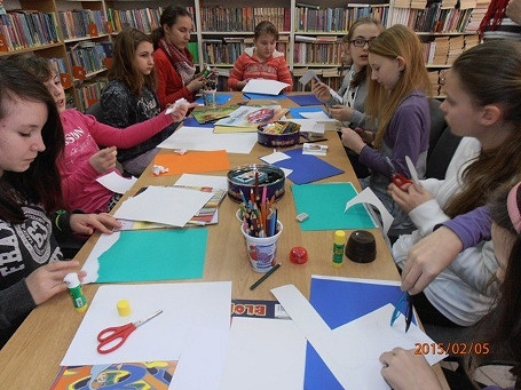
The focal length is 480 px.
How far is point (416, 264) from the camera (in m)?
0.931
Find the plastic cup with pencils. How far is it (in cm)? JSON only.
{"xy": [261, 247], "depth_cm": 100.4}
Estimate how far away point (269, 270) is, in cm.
103.4
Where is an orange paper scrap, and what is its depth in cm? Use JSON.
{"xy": [194, 161], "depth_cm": 161.2}
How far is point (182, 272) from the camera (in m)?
1.041
